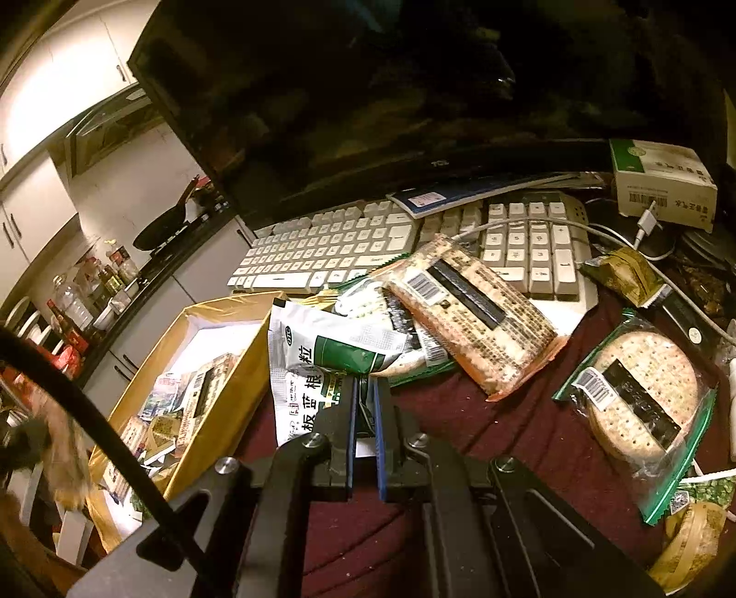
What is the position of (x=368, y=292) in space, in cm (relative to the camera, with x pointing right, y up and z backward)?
(0.2, 1.5, -20.2)

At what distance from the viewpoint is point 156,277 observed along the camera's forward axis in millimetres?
815

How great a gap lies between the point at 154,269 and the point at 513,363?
4.033 ft

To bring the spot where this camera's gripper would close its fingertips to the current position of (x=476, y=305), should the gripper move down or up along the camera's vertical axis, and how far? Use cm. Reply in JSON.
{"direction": "up", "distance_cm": 4.1}

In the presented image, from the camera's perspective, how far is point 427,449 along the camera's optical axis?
75 millimetres

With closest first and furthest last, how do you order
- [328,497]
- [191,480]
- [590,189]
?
1. [328,497]
2. [191,480]
3. [590,189]

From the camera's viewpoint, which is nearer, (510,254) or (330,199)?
(510,254)

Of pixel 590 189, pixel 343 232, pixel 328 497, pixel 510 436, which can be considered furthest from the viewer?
pixel 343 232

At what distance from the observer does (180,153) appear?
3.864ft

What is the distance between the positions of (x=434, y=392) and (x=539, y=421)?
66 millimetres

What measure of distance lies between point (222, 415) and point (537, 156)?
348 millimetres

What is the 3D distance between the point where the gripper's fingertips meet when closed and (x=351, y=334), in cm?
2.9

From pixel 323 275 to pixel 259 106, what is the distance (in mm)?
229

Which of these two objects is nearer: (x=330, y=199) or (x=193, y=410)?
(x=193, y=410)

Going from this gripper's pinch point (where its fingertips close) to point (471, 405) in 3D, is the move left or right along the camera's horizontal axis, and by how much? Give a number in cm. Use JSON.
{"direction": "right", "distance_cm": 5.9}

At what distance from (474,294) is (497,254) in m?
0.055

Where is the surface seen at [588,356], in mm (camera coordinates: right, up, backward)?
(120, -23, -117)

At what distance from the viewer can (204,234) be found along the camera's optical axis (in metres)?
0.964

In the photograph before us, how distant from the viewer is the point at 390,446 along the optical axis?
3.02 inches

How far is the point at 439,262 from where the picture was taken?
175mm

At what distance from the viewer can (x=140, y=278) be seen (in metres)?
0.899

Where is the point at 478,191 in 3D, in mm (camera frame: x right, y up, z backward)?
(98, 105, -216)

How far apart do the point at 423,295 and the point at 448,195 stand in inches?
4.48

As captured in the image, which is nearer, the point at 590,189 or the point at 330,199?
the point at 590,189

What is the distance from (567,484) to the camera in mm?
90

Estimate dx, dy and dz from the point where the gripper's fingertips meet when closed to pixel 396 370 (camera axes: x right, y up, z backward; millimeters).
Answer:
(18, 2, -40)

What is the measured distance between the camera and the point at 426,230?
245mm
